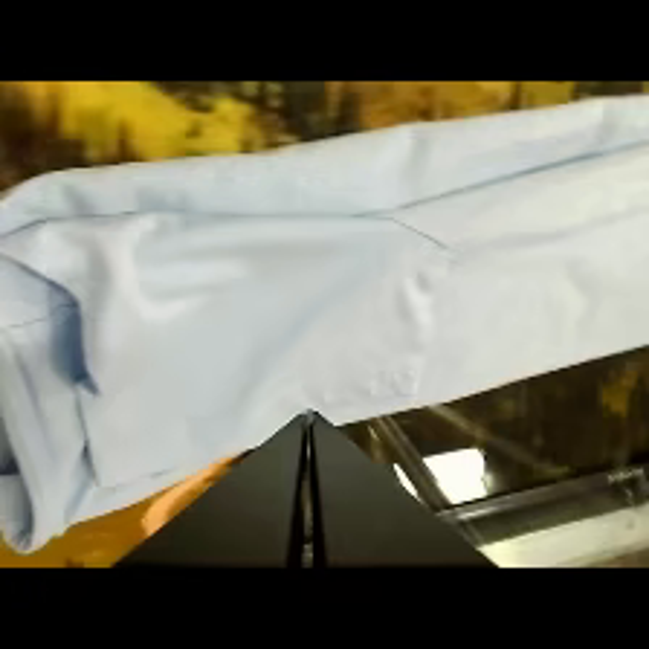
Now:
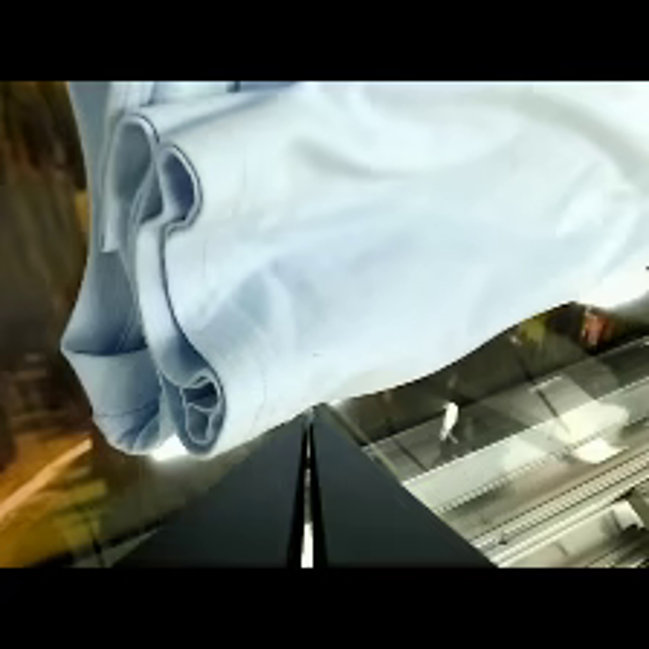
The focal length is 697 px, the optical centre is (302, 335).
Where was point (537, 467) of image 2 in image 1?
[623, 556]
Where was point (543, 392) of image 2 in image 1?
[622, 481]
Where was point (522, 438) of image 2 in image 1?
[602, 524]
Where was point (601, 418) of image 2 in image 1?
out of view
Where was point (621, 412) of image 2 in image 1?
out of view
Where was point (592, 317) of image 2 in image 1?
out of view
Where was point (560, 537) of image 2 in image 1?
out of view
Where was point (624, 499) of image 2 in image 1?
out of view
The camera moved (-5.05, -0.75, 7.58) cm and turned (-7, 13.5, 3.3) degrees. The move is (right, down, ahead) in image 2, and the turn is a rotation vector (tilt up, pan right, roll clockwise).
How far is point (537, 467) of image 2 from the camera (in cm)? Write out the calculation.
Same point in image 1: (623, 556)
Lens distortion: small
Without the rotation = (623, 556) rotated by (7, -13.5, -3.3) degrees = (443, 440)
Parallax in x = 443 - 537 = -94 px
Pixels from centre = 443 - 302 = 141 px
Depth = (focal length × move right - pixels from centre × move ahead) / parallax = (697 × (-5.05) - 141 × 7.58) / (-94) = (-3519.85 - 1068.78) / (-94) = -4588.63 / (-94) = 48.8 cm
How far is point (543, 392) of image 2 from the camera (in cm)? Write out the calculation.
Same point in image 1: (622, 481)
Lens distortion: small
Without the rotation = (622, 481) rotated by (7, -13.5, -3.3) degrees = (441, 374)
Parallax in x = 441 - 543 = -102 px
Pixels from centre = 441 - 302 = 139 px
Depth = (focal length × move right - pixels from centre × move ahead) / parallax = (697 × (-5.05) - 139 × 7.58) / (-102) = (-3519.85 - 1053.62) / (-102) = -4573.47 / (-102) = 44.8 cm
